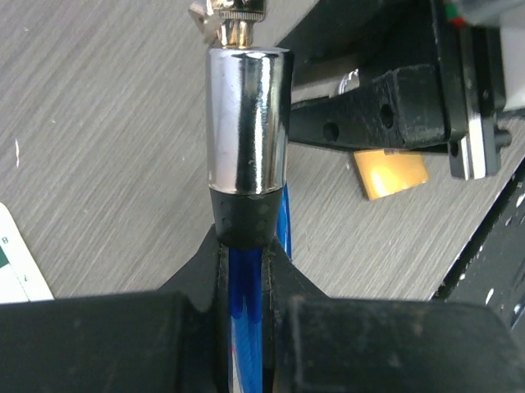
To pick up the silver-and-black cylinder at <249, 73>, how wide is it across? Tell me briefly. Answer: Maybe 2.2 cm.
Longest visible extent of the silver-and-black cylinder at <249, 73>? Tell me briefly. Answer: I make the silver-and-black cylinder at <249, 73> about 5.8 cm.
